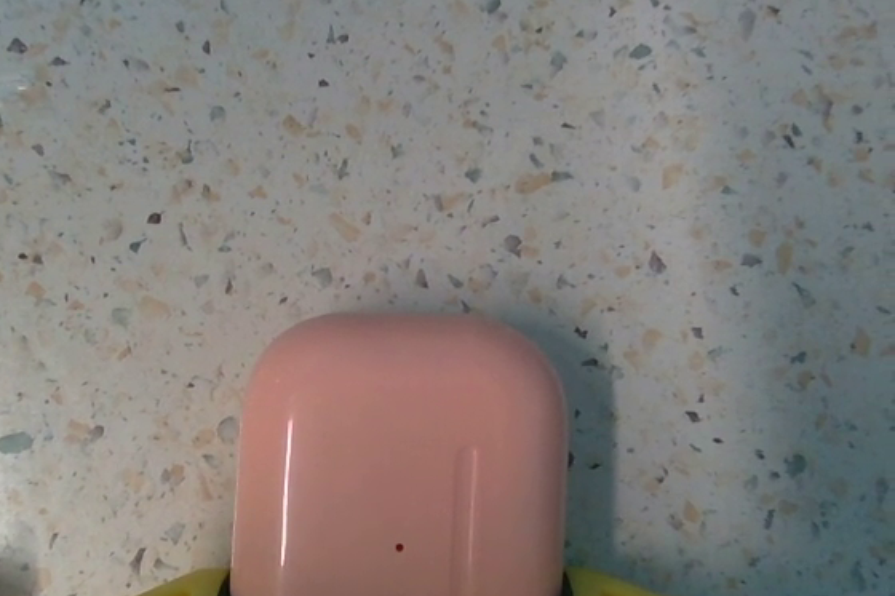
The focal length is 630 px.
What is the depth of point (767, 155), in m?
0.104
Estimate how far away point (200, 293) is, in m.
0.099
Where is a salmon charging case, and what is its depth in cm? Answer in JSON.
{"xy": [395, 563], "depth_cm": 7.6}
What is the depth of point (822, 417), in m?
0.101
